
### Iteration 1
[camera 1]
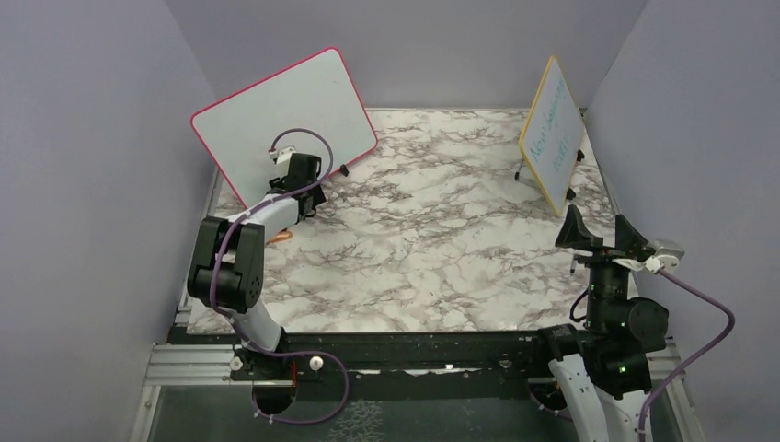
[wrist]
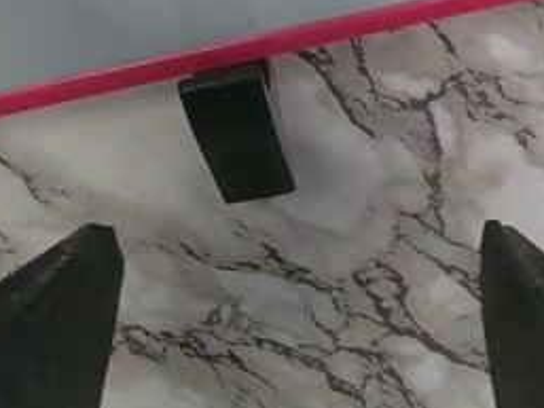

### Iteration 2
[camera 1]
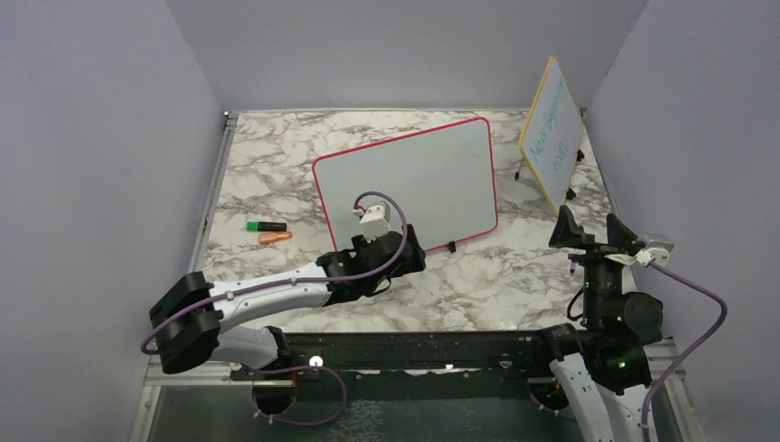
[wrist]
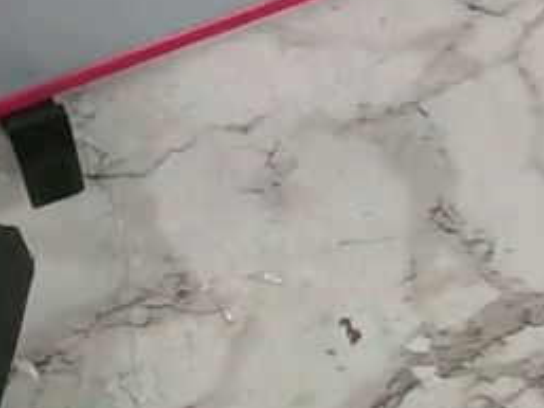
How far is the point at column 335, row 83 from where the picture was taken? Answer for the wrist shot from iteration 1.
roughly 181 millimetres
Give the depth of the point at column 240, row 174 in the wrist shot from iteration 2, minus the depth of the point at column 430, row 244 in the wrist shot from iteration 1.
77 millimetres
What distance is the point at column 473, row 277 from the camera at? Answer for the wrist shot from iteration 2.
roughly 299 millimetres
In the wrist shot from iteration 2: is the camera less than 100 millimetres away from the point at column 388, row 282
nope
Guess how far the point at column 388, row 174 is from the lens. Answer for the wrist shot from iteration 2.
roughly 282 millimetres
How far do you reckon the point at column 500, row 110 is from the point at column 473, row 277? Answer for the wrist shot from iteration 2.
roughly 56 millimetres
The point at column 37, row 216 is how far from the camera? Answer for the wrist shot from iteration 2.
roughly 241 millimetres
